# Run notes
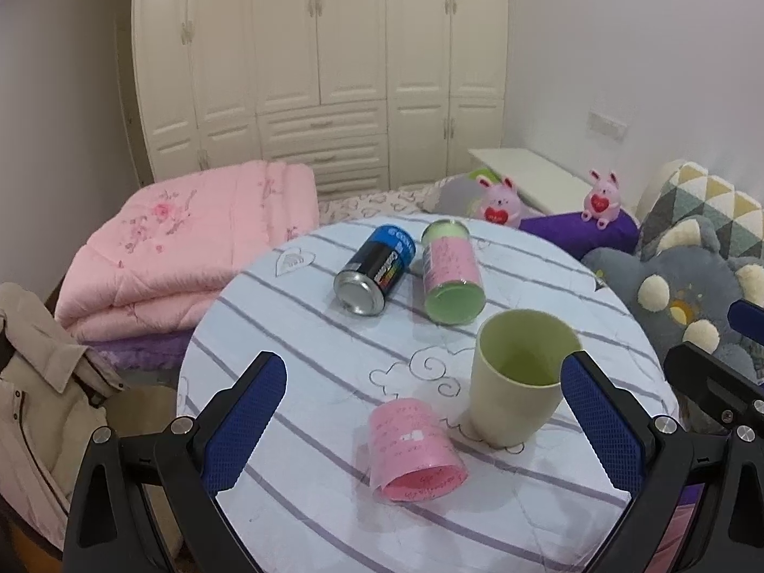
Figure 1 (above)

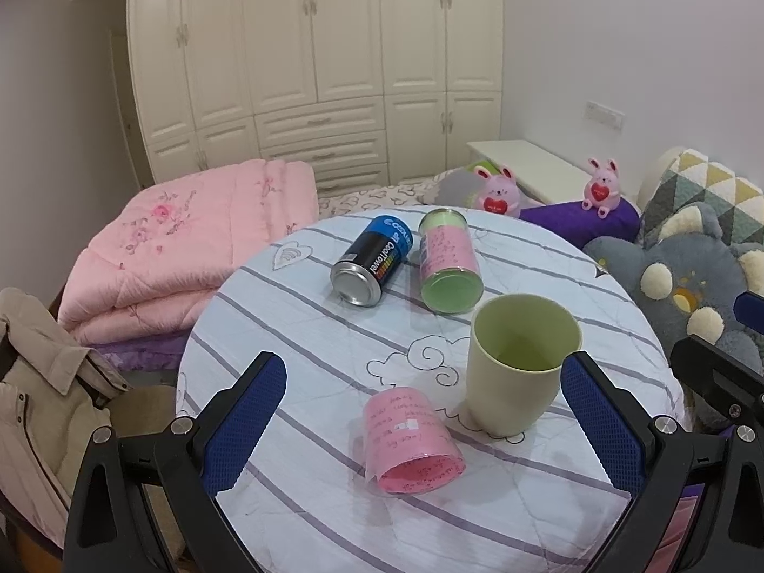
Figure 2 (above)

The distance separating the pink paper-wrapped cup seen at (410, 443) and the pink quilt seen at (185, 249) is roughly 0.877 m.
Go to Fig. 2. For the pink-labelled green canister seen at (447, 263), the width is 0.061 m.
